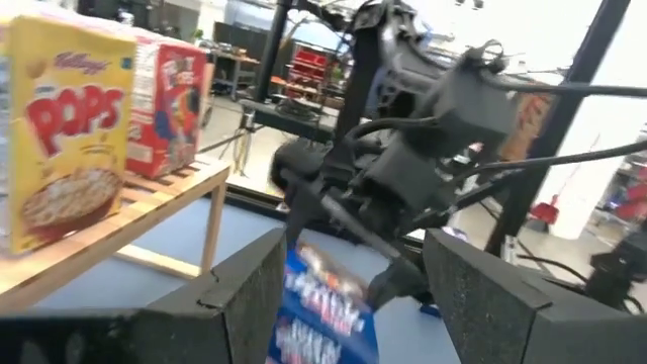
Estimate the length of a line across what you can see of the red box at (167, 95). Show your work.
True span ≈ 12.1 cm
Edges: (160, 175), (172, 39)
Span in pixels = sqrt((172 - 160)^2 + (175 - 39)^2) = 137 px
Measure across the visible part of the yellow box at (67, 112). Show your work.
True span ≈ 11.7 cm
Edges: (67, 23), (67, 234)
Span in pixels = 234 - 23 = 211 px
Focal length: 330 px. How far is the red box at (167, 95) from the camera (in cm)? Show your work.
Distance = focal length * true span / span in pixels = 330 * 12.1 / 137 = 29.1 cm
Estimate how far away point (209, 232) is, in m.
0.412
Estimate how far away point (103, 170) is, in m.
0.208
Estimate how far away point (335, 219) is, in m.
0.278
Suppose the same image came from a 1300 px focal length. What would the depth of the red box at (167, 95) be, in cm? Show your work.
Distance = focal length * true span / span in pixels = 1300 * 12.1 / 137 = 114.8 cm
